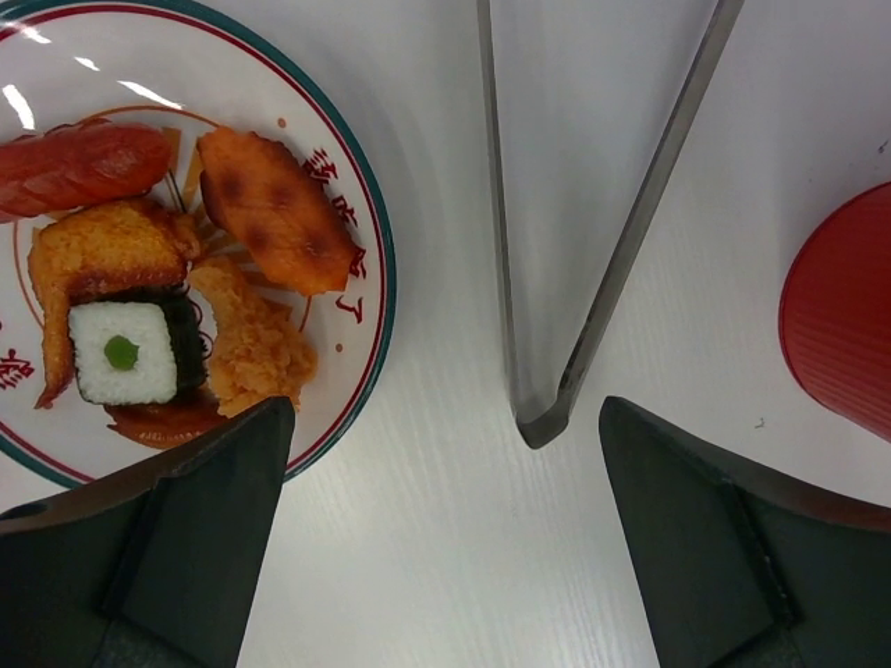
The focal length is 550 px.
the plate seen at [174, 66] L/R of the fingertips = left
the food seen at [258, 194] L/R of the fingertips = left
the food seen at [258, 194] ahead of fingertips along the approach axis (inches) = 3.4
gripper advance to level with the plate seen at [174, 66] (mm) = 123
